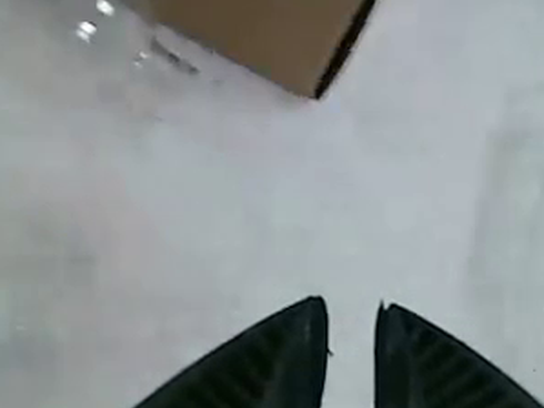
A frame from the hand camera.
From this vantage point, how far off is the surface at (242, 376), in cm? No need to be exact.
11

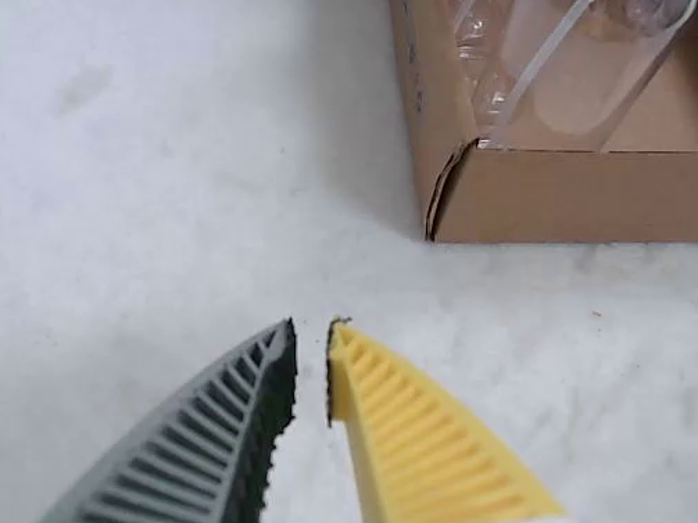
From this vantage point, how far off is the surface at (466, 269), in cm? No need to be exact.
22

